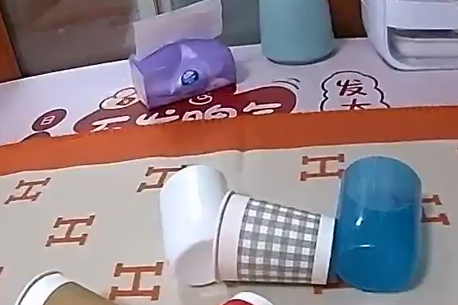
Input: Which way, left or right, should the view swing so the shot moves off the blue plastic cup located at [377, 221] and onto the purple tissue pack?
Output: left
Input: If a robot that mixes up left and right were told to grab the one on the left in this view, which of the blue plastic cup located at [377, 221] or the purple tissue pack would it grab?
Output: the blue plastic cup
